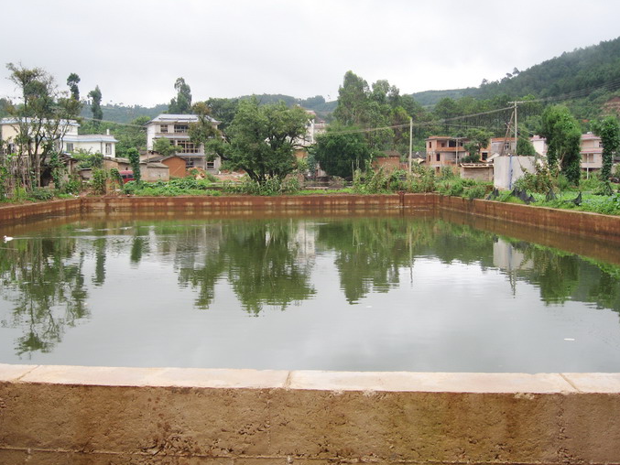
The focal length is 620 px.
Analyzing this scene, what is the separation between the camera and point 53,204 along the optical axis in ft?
82.8

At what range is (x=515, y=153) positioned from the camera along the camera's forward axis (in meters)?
29.5

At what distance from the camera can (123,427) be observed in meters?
2.42

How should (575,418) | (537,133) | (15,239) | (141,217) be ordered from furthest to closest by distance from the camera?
(537,133)
(141,217)
(15,239)
(575,418)

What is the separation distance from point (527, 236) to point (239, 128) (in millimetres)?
19685

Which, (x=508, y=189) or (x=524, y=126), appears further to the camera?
(x=524, y=126)

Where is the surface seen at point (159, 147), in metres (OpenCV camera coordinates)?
(-11.72, -6.61, 48.04)

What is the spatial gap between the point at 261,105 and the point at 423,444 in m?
32.7

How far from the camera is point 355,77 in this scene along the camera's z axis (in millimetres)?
59757

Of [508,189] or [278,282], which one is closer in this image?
[278,282]

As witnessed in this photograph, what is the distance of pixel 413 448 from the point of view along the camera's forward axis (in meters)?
2.38

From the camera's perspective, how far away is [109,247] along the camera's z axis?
14551 millimetres

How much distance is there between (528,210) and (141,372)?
18190 millimetres

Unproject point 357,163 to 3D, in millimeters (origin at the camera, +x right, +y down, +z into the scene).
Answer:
(3140, -4563, 40573)

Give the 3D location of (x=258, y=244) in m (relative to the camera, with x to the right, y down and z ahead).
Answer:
(-1.26, 0.30, 15.11)

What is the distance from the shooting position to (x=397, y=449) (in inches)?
94.0

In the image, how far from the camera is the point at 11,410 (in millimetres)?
2442

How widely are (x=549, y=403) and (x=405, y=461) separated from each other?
593 mm

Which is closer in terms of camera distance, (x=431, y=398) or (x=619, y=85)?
(x=431, y=398)

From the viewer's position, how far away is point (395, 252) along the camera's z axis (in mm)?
13646

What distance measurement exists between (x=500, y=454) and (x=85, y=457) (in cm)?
163

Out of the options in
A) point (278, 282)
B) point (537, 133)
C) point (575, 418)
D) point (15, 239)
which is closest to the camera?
point (575, 418)

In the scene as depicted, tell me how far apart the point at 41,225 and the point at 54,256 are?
8346mm
